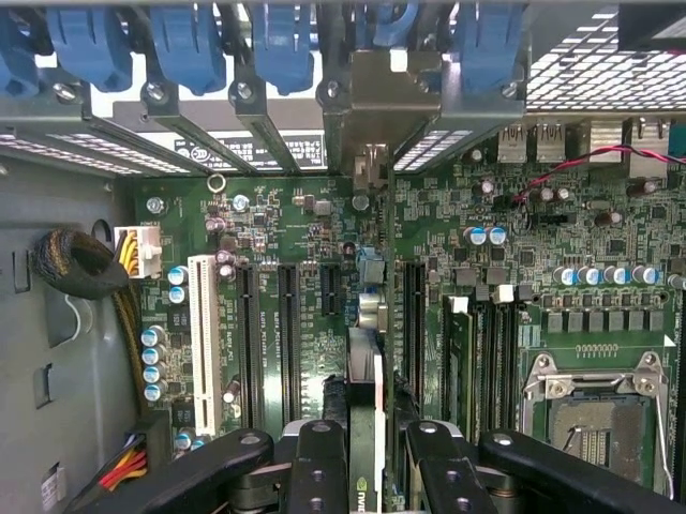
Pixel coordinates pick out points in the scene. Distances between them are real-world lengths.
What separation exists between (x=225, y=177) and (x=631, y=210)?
203mm

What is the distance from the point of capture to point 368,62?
94 millimetres

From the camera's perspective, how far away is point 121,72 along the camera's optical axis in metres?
0.087

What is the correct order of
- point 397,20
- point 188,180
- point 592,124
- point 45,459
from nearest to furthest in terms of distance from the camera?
point 397,20
point 45,459
point 592,124
point 188,180

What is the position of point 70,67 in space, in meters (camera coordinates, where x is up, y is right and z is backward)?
(0.039, -0.055, -0.085)

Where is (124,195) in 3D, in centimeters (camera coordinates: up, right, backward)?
(3.2, -10.4, -20.2)

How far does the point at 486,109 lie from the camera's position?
0.321 ft

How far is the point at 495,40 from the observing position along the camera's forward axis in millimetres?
83

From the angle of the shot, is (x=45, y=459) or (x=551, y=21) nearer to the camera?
(x=551, y=21)

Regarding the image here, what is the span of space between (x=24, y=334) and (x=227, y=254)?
0.276 feet

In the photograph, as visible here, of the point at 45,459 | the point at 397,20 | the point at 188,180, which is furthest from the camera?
the point at 188,180

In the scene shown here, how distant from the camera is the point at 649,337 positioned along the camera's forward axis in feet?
0.704

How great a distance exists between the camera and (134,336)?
20.5 centimetres

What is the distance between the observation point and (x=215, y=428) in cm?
20.2

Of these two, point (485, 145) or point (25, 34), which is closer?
point (25, 34)

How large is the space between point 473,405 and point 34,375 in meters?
0.191

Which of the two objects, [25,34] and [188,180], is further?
[188,180]

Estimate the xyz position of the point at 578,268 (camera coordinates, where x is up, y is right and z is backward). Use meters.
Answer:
(-0.003, 0.119, -0.211)

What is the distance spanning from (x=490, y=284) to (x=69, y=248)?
178 mm

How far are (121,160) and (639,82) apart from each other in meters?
0.180

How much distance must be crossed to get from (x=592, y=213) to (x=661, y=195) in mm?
37

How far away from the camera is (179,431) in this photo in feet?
0.686

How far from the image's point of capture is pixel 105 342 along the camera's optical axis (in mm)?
190
